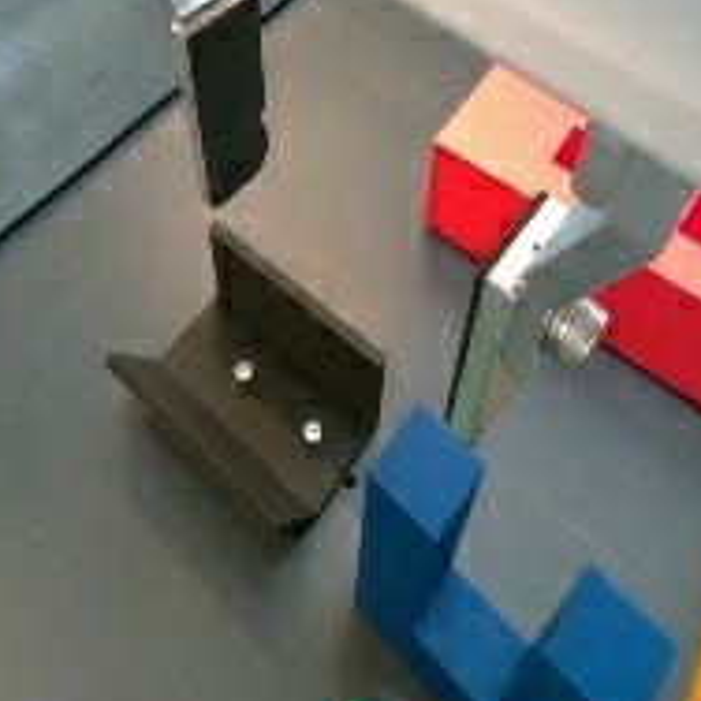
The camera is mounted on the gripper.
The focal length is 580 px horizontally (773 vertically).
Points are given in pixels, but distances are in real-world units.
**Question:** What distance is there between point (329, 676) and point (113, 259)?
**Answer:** I'd say 9.8 inches.

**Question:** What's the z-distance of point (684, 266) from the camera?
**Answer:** 12.6 inches, roughly.

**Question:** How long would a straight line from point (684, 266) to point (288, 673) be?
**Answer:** Estimated: 10.2 inches.

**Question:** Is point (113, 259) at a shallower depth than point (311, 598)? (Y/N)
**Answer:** N

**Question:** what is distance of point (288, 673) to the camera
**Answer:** About 10.4 inches.

